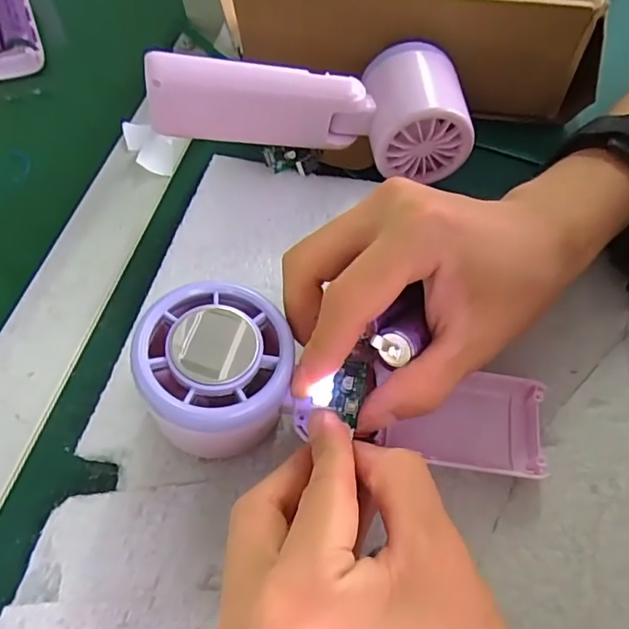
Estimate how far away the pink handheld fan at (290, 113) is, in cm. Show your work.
Edge pixels: (151, 123), (468, 111)
True span ≈ 16.7 cm
Span in the image = √((468 − 151)² + (123 − 111)²) = 317 px
Focal length ≈ 530 px
Distance = focal length × true span / span in the image = 530 × 16.7 / 317 = 27.9 cm
